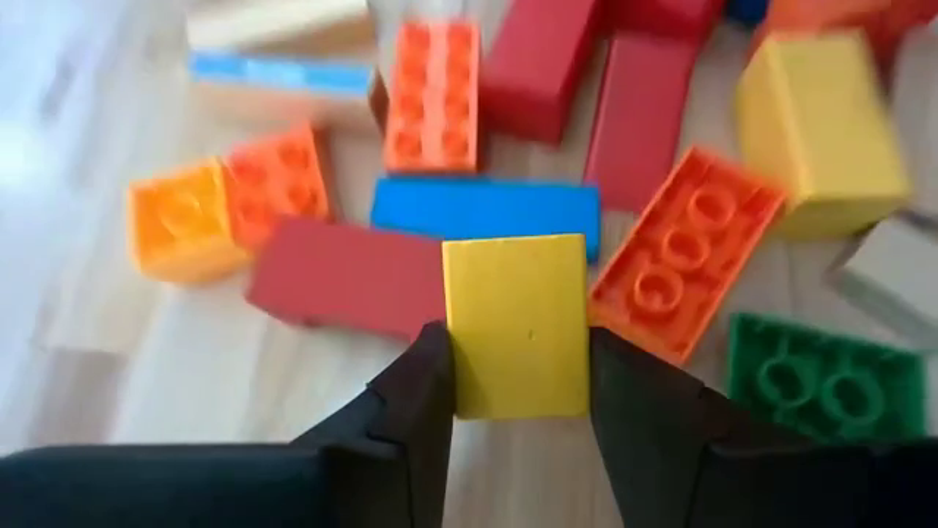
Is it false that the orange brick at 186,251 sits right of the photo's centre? yes
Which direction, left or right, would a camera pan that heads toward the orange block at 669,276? right
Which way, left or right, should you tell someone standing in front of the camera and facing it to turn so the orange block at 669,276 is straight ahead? left
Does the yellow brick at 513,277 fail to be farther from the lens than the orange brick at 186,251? yes
